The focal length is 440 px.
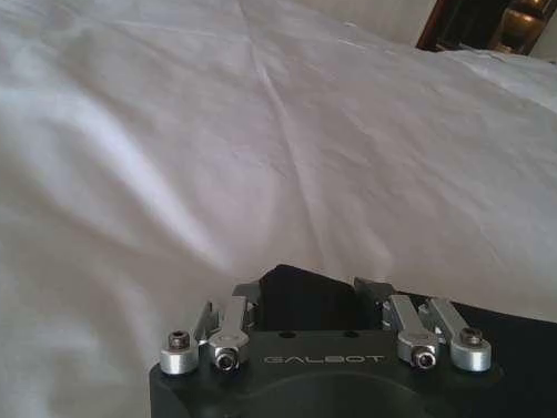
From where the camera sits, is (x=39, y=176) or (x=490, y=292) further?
(x=490, y=292)

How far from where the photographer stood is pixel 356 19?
3.278m

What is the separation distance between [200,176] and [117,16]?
1.259ft

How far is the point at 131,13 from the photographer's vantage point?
0.562m

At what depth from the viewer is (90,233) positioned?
0.204 meters

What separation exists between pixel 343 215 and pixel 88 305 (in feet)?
0.542

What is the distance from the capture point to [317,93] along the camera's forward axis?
49.8cm

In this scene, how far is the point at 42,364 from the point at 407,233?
0.766 feet

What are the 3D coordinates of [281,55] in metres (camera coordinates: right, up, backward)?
(0.004, 0.206, -0.580)

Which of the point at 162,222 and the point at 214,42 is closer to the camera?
the point at 162,222

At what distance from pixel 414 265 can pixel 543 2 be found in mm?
2468

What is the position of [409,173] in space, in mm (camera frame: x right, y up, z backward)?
(120, 33, -396)

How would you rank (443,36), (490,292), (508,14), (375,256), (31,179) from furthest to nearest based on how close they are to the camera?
(443,36) > (508,14) > (490,292) > (375,256) > (31,179)

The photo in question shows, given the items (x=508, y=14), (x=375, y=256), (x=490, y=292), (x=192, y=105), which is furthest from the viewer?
(x=508, y=14)

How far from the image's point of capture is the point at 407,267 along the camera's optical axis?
0.268 metres

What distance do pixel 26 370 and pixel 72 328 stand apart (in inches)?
0.79

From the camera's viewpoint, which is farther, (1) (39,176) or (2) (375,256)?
(2) (375,256)

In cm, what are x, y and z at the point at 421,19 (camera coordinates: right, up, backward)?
(113.2, 150.7, -338.4)

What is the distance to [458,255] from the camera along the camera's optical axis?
0.311m

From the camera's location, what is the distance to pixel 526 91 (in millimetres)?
1177

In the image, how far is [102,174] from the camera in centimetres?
24.6

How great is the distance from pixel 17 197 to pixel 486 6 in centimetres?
373.9

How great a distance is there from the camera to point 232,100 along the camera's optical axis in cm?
37.5
